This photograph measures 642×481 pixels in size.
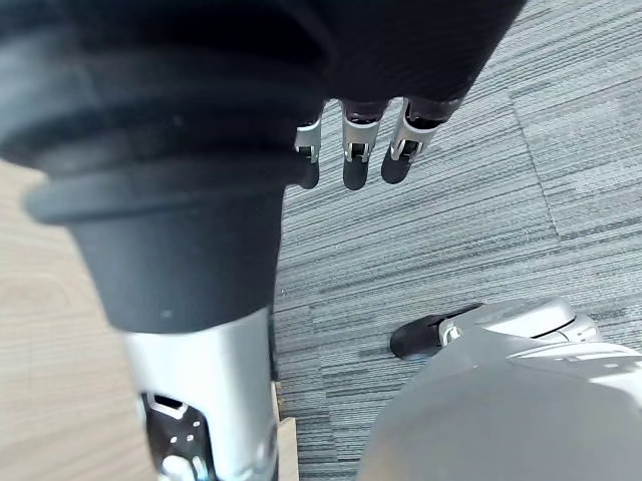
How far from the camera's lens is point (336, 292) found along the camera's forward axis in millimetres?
662

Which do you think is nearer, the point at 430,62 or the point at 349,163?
the point at 430,62

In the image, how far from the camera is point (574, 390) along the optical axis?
116mm

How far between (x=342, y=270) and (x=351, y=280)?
30mm

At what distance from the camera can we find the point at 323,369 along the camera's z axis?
0.648 m

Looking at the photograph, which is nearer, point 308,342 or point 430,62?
point 430,62

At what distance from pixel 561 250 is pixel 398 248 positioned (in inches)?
10.58

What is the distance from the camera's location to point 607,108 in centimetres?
50.3

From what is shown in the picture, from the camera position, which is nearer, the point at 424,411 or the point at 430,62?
the point at 430,62

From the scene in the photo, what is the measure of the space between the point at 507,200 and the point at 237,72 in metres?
0.627

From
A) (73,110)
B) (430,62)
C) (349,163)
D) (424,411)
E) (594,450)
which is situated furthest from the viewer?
(349,163)

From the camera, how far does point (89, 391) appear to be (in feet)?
1.115

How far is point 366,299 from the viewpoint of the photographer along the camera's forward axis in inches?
24.86

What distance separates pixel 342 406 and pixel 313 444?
0.106 metres

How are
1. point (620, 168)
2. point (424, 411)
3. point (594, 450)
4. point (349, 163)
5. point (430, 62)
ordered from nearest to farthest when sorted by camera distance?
point (430, 62), point (594, 450), point (424, 411), point (349, 163), point (620, 168)

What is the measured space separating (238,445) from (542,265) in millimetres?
607

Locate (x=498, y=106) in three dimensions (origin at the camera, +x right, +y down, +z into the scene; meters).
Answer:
(0.363, -0.282, 0.580)

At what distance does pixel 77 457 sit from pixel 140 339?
0.383m

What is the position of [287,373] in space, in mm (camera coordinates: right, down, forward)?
(-53, 274, 682)

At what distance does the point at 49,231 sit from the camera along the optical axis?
34.6 cm

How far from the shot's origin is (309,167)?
68mm

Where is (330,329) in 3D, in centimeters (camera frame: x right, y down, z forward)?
(4.2, 16.7, 65.5)

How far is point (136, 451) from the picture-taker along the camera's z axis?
1.206 ft
